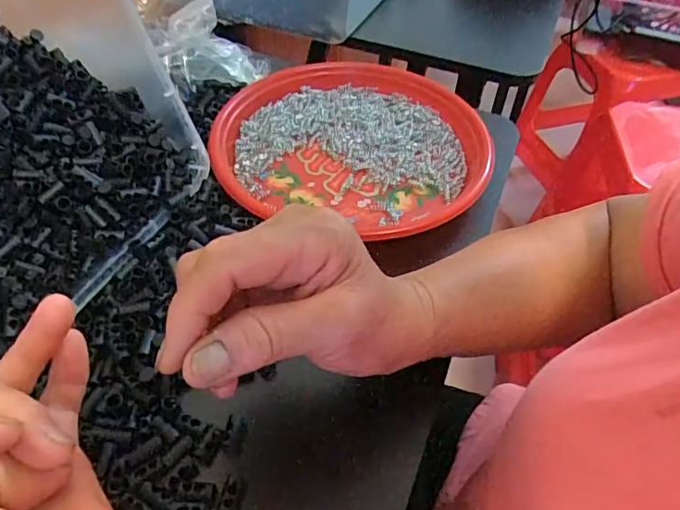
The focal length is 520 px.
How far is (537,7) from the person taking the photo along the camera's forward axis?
904 millimetres

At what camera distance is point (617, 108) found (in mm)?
1044

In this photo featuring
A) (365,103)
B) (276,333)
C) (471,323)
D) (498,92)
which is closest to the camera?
(276,333)

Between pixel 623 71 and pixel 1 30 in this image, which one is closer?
pixel 1 30

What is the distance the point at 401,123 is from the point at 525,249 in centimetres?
20.8

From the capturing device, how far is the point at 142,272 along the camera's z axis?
0.34m

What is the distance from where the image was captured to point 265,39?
62.6cm

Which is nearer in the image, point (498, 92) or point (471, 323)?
point (471, 323)

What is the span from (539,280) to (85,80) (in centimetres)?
33.6

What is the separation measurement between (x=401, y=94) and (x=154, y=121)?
0.25 m

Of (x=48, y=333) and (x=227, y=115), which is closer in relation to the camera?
(x=48, y=333)

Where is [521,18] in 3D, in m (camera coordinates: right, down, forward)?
(0.334, -0.436, 0.919)

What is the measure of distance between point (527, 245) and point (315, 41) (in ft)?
1.32

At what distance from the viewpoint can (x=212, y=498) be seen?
10.88 inches

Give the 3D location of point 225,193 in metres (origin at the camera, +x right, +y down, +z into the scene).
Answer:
(-0.088, -0.048, 0.399)

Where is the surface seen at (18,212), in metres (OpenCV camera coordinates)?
(-0.196, -0.027, 0.318)

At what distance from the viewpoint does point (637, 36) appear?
1180mm

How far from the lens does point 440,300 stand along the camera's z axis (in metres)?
0.28

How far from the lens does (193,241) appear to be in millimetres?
365

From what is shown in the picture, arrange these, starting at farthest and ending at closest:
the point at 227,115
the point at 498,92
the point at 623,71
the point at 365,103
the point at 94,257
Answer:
the point at 623,71, the point at 498,92, the point at 365,103, the point at 227,115, the point at 94,257

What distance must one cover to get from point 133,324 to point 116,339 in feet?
0.04

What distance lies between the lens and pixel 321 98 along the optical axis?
506 mm

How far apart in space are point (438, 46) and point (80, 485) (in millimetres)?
887
